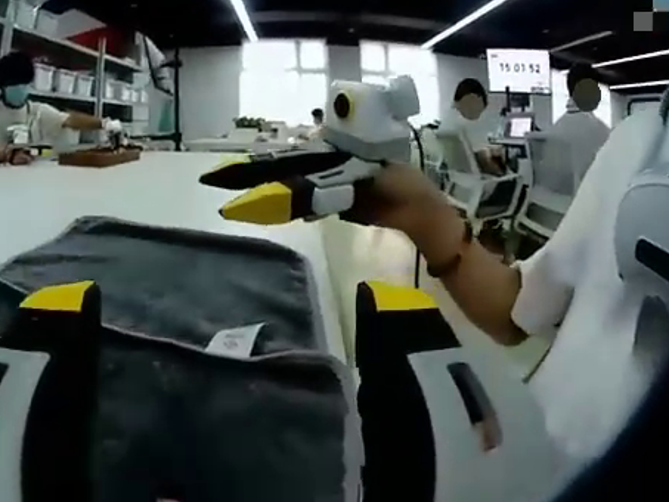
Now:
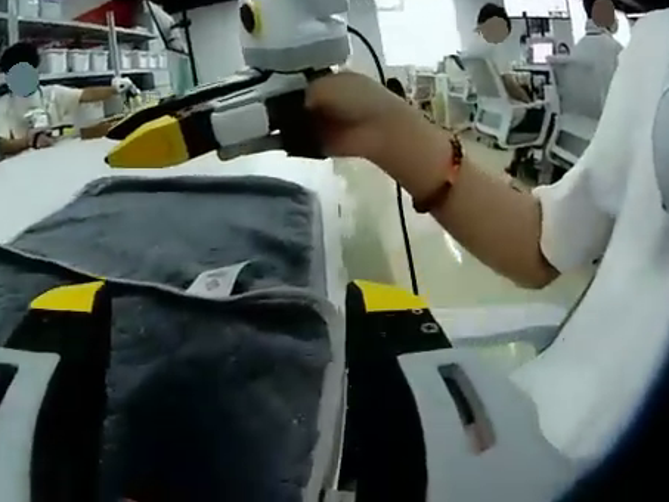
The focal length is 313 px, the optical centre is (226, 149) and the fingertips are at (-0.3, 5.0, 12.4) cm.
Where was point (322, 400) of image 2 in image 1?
[343, 444]
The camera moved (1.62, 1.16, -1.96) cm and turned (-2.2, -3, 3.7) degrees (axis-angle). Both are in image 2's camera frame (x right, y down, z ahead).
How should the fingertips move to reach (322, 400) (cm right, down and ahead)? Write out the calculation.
In image 1: (343, 444)
Lens distortion: too large to triangulate
Estimated depth ≈ 13.3 cm
Right of the camera ≈ 5.7 cm
Down from the camera ≈ 14.7 cm
From the fingertips = (right, down, depth) − fingertips = (5.7, 14.7, 13.3) − (-0.3, 5.0, 12.4) = (6.0, 9.7, 0.9) cm
Between the fingers? no
